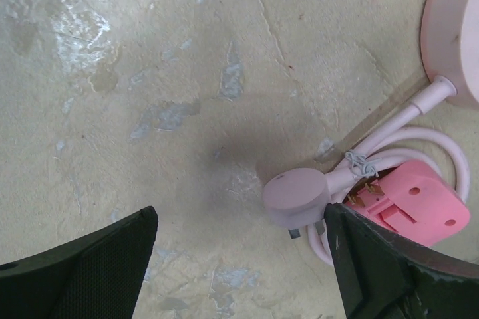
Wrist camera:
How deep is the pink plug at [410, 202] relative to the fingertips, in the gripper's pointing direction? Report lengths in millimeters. about 7 millimeters
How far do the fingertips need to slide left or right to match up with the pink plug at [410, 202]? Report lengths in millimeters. 91 millimeters right
